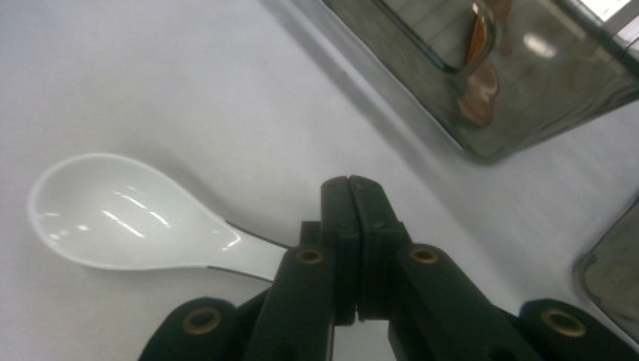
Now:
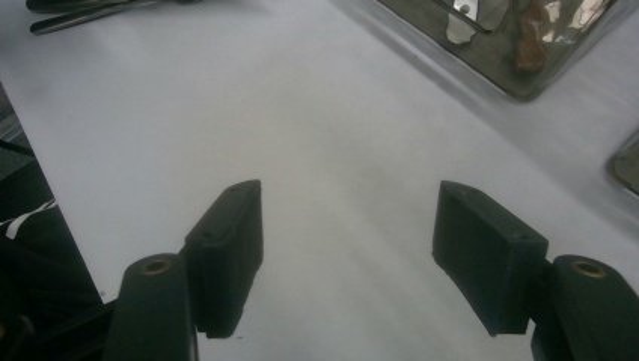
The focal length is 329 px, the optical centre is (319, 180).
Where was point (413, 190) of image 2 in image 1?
hidden
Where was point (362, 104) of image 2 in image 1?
[262, 144]
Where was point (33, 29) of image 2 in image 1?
out of view
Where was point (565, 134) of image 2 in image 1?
[531, 216]
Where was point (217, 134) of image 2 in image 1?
[41, 174]
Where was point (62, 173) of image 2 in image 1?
out of view
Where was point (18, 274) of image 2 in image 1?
out of view
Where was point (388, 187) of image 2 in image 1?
hidden
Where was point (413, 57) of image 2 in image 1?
[342, 76]
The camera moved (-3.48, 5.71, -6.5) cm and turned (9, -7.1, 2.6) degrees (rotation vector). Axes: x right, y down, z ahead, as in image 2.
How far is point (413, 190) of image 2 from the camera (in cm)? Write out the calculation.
Match in image 1: hidden, so can't triangulate
Estimated depth ≈ 18.8 cm
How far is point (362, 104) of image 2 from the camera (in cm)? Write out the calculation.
Match in image 1: (262, 144)
Lens distortion: small
Without the rotation = (262, 144) rotated by (-9, 7.1, -2.6) degrees = (303, 198)
Parallax in y = 198 - 104 = 94 px
Pixels from centre = 198 - 180 = 18 px
Depth = (focal length × move down - pixels from centre × move ahead) / parallax = (329 × 5.71 - 18 × (-6.5)) / 94 = (1878.59 - (-117)) / 94 = 1995.59 / 94 = 21.2 cm
